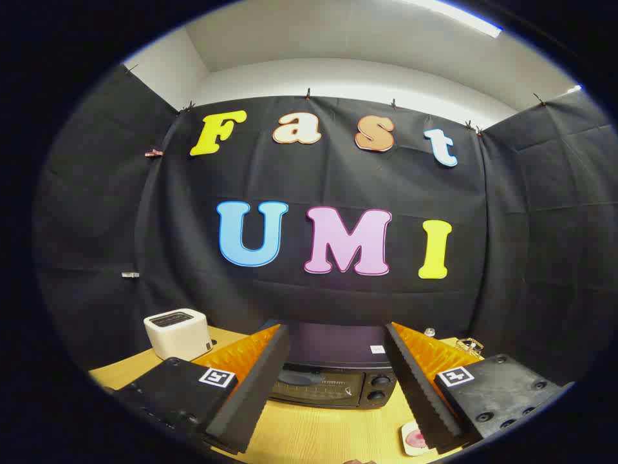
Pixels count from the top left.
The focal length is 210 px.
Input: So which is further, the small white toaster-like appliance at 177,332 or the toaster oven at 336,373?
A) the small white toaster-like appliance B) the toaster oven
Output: A
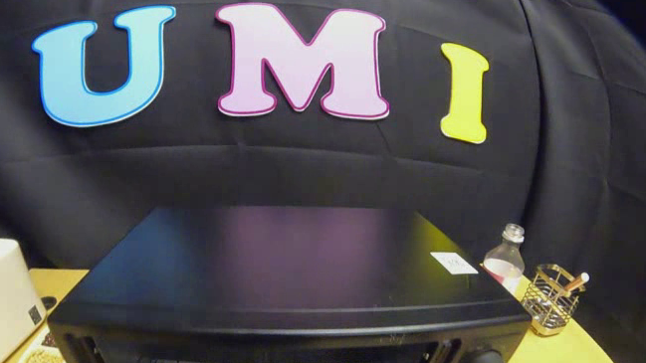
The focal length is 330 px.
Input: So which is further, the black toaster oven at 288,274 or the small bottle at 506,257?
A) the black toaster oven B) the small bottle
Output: B
